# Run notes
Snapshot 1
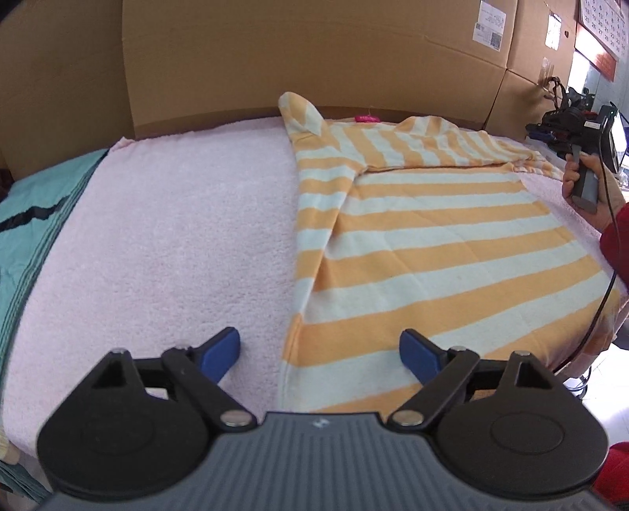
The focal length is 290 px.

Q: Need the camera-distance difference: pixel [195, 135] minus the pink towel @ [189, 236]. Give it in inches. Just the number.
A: 5.6
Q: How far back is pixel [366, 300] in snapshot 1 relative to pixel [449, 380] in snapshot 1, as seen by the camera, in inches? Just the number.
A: 3.8
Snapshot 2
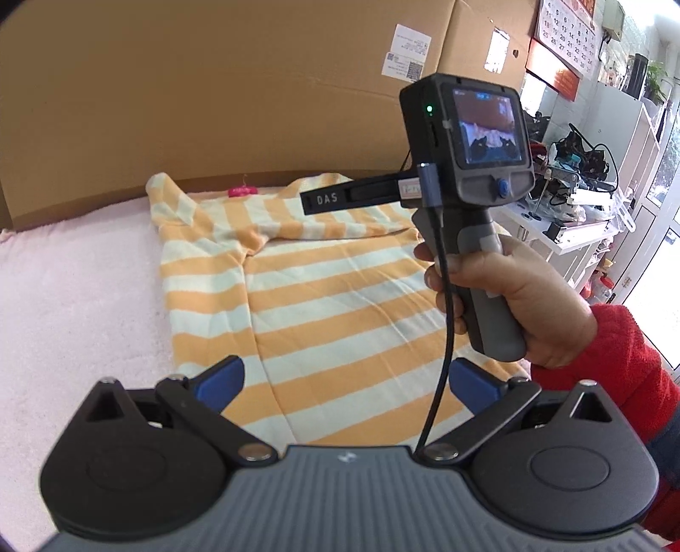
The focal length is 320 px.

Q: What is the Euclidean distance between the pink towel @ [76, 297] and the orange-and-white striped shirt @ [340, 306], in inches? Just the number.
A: 9.7
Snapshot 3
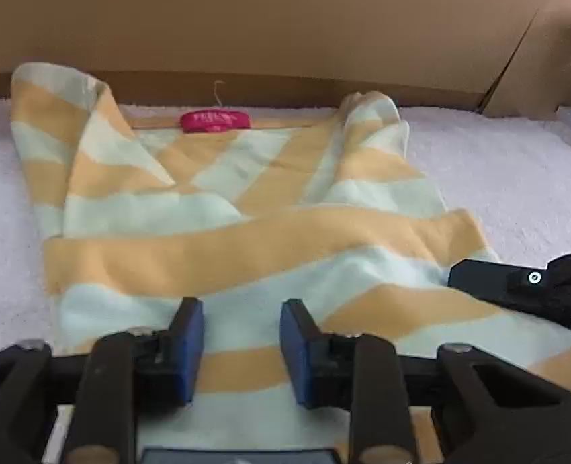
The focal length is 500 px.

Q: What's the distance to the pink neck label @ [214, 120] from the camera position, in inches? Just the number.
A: 10.5
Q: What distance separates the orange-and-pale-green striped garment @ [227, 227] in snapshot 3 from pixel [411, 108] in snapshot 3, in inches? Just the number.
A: 10.6
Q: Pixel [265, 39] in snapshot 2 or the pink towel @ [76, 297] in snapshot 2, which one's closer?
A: pink towel @ [76, 297] in snapshot 2
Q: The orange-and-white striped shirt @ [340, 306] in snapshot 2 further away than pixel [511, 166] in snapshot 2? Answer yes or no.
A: yes
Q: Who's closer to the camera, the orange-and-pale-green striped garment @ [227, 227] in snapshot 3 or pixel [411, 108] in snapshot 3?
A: orange-and-pale-green striped garment @ [227, 227] in snapshot 3
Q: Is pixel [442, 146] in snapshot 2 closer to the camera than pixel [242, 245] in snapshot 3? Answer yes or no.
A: yes
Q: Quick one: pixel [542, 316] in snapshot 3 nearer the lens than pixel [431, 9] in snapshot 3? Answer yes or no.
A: yes
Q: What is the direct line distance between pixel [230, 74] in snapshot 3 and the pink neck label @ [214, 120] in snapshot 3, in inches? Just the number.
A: 1.9
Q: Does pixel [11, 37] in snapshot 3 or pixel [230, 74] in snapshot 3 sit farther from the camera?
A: pixel [230, 74] in snapshot 3
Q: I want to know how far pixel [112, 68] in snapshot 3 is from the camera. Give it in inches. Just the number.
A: 10.1
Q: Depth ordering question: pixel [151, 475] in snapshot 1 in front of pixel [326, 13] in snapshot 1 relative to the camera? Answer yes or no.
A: yes
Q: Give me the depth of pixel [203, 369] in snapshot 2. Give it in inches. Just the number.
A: 7.4
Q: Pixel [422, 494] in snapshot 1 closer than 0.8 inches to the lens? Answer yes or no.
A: no
